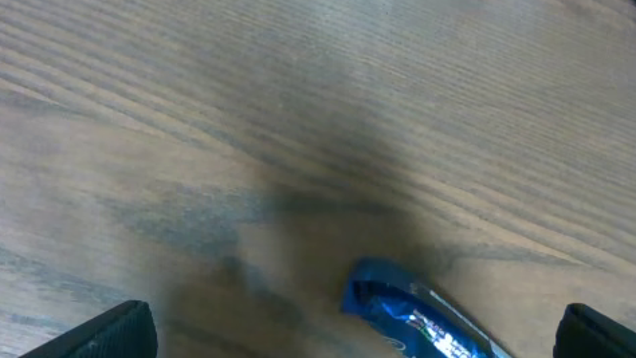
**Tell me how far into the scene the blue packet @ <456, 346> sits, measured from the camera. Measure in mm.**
170 mm

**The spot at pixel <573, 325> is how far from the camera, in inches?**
3.3 in

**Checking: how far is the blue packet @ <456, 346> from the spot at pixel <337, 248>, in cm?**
6.6 cm

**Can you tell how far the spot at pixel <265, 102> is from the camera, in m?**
0.222 m

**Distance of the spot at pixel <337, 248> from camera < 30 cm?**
yep

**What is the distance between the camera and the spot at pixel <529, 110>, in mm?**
249 mm

